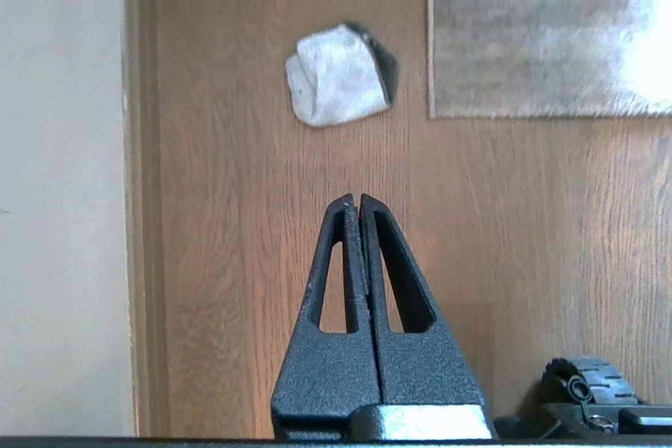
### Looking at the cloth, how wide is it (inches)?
6.4

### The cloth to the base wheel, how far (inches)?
19.8

